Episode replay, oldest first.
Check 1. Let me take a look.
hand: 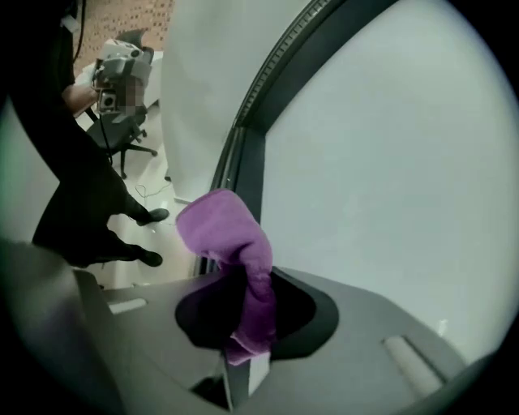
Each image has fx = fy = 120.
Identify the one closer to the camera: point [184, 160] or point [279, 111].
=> Point [279, 111] is in front.
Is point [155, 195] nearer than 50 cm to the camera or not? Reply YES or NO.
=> NO
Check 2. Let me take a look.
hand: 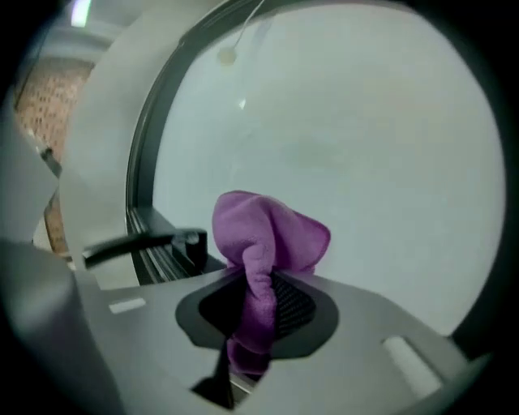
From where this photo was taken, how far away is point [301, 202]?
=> It's 13.6 cm away.
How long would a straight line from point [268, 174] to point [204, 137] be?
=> Roughly 17.2 cm.
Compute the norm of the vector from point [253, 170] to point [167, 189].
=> I get 29.0 cm.
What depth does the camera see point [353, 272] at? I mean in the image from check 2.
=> 10.7 cm, roughly.
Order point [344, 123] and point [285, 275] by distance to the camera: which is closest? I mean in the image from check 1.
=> Point [285, 275], I think.
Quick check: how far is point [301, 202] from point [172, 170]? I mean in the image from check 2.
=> The distance is about 33.1 cm.
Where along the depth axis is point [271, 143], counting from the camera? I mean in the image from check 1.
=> Somewhere near 27.2 cm.
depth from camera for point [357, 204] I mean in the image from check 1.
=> Roughly 8.9 cm.
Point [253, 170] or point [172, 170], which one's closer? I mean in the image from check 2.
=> Point [253, 170] is nearer the lens.
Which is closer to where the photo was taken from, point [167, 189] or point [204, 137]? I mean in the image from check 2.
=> That would be point [204, 137].
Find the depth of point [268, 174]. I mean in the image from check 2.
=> 15.5 cm.
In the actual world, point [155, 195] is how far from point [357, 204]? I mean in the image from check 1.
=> Just about 127.7 cm.
